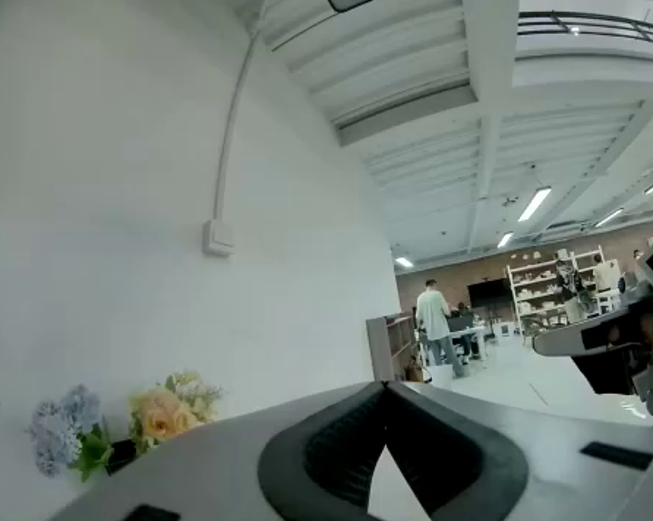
[request] How far is the surface at (445, 268) away from the surface at (343, 135)? I need it in metres. Answer in a sentence.
[reply] It's about 3.96 m.
[request] Tell me the distance between the camera and the surface at (425, 335). I need it in metres. Tell me briefly.
[reply] Roughly 3.39 m.
[request] Give me the range from the camera to the surface at (451, 91). I need it in metres. Tell me briefly.
[reply] Estimated at 1.39 m.
[request] Depth comparison between the surface at (343, 135) and the surface at (445, 268): which is farther? Tell me briefly.
[reply] the surface at (445, 268)
[request] ok so the surface at (396, 293) and the surface at (287, 245), which one is further away from the camera in this shot
Answer in a sentence.
[reply] My answer is the surface at (396, 293).
